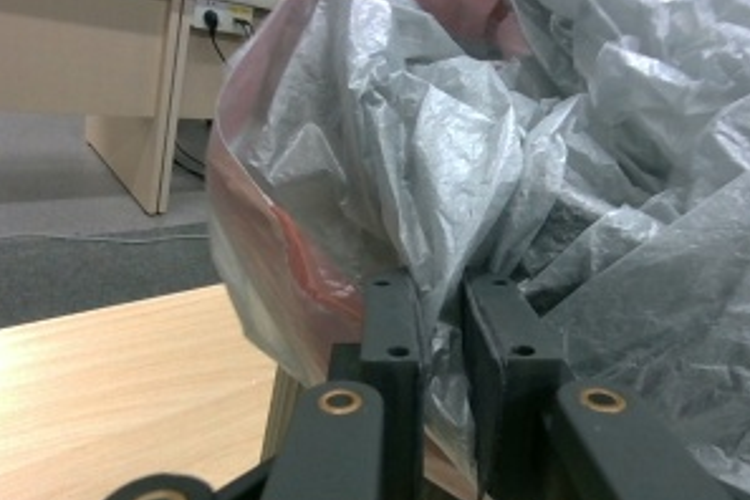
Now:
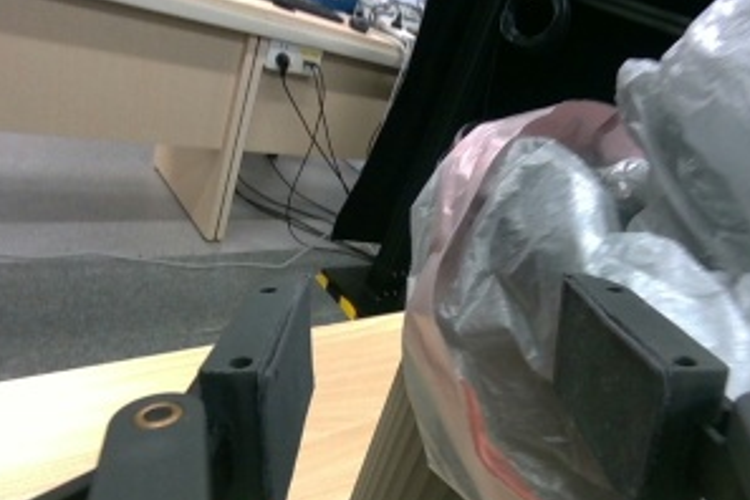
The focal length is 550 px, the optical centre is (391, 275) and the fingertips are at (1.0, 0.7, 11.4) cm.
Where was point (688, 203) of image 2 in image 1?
[552, 55]
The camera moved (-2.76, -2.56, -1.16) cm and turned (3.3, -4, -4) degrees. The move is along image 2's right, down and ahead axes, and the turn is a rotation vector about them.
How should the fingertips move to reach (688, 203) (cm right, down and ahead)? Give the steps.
Match in image 1: (552, 55)
Lens distortion: small
Without the rotation = (552, 55) rotated by (-3.3, 4, 4) degrees = (605, 99)
Parallax in y = 99 - 203 = -104 px
Pixels from centre = 99 - 275 = -176 px
Depth = (focal length * move down - pixels from centre * move ahead) / parallax = (550 * (-2.56) - (-176) * (-1.16)) / (-104) = (-1408 - 204.16) / (-104) = -1612.16 / (-104) = 15.5 cm
Right of the camera = (x - centre x) * depth / focal length = (688 - 391) * 15.5 / 550 = 8.4 cm
Down from the camera = (y - centre y) * depth / focal length = (203 - 275) * 15.5 / 550 = -2.0 cm
Offset = (right, down, depth) - fingertips = (8.4, -2.0, 15.5) - (1.0, 0.7, 11.4) = (7.4, -2.7, 4.1) cm
Is that point where the fingertips would close? no
